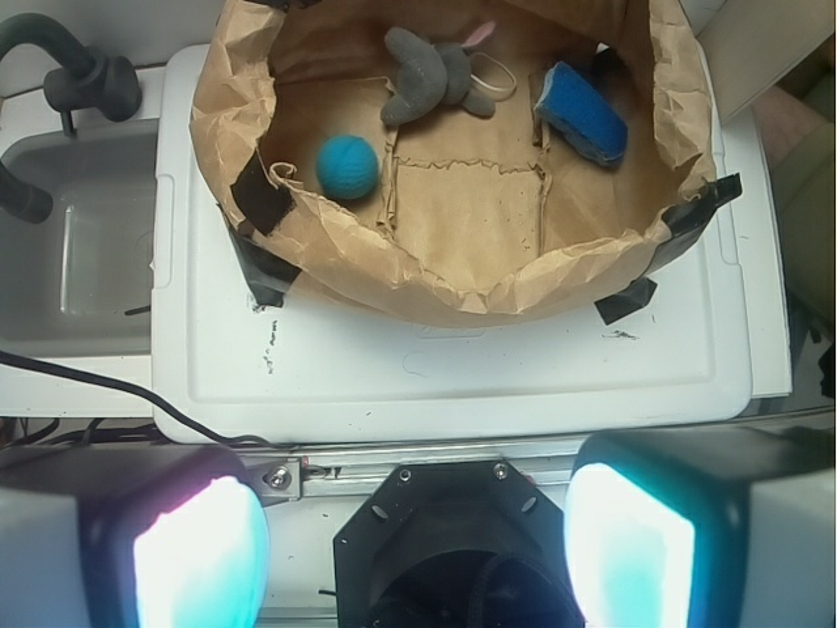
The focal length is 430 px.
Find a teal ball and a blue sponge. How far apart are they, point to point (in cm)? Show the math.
Teal ball: pixel (347, 168), depth ≈ 27.2 cm
Blue sponge: pixel (583, 115), depth ≈ 27.0 cm
Difference in the image plane ≈ 15.6 cm
Depth difference = 27.2 - 27.0 = 0.2 cm
Straight-line distance = √(difference in the image plane² + depth difference²) = √(15.6² + 0.2²) = 15.6 cm
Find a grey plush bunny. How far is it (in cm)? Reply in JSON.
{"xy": [432, 72], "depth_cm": 27.0}
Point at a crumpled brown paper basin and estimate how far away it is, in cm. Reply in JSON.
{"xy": [432, 295], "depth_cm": 16.7}
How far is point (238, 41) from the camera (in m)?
0.198
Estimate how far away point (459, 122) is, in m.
0.312
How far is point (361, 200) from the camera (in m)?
0.299
